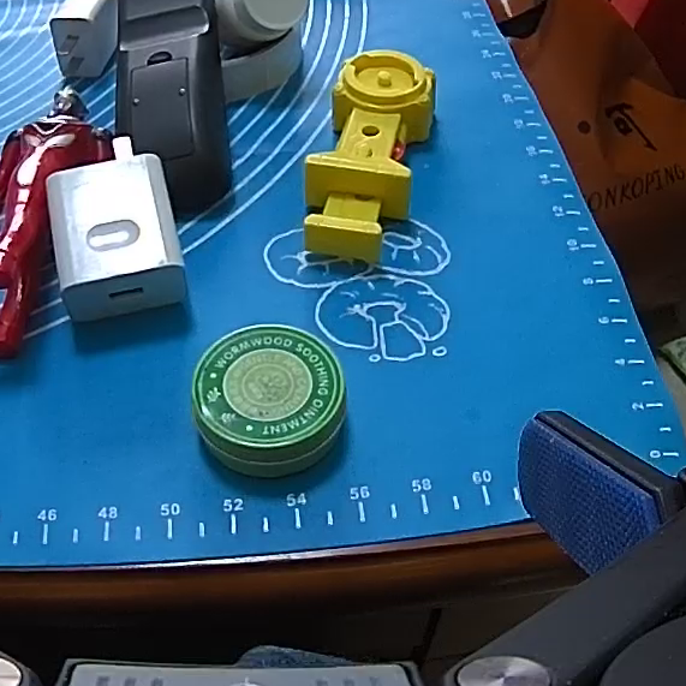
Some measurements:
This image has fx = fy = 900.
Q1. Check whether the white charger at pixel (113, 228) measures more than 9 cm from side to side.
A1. no

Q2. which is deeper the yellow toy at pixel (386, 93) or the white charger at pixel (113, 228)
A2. yellow toy

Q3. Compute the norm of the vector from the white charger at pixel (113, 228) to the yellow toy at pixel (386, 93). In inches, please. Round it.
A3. 5

